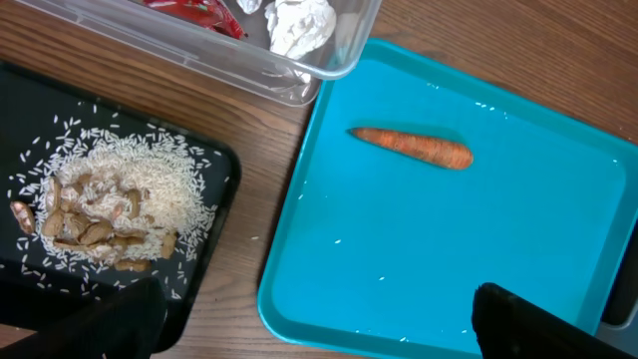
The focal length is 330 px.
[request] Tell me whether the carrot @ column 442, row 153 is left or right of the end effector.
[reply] right
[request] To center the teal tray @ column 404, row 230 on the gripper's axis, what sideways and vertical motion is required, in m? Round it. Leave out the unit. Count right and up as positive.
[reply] +0.09, -0.12
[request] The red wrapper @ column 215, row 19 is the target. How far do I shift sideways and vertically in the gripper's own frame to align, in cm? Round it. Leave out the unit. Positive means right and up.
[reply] -8, +7
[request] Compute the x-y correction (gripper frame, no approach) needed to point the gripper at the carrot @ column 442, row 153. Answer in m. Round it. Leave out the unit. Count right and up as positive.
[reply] +0.12, -0.04
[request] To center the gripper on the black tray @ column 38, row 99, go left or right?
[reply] left
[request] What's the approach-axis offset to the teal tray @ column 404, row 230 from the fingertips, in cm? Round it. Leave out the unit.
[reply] 21
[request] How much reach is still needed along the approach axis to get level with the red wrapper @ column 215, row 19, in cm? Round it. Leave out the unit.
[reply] 21
